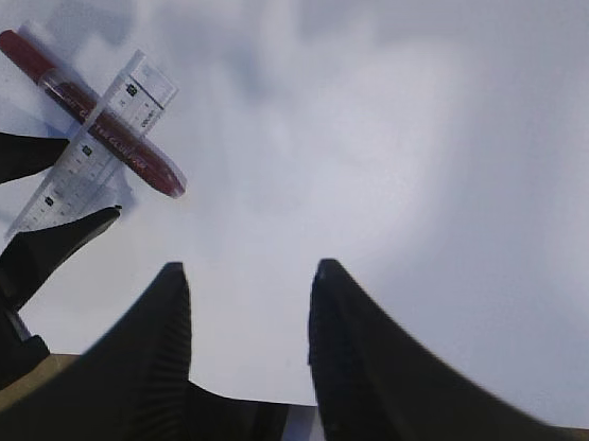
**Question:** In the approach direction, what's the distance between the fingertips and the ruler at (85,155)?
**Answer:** Roughly 6.8 in.

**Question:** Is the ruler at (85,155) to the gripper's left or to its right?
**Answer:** Left.

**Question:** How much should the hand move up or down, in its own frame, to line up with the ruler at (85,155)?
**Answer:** 1.7 in down.

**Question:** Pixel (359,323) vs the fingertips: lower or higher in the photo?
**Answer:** Lower.

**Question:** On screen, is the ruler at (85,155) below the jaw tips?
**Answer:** No.

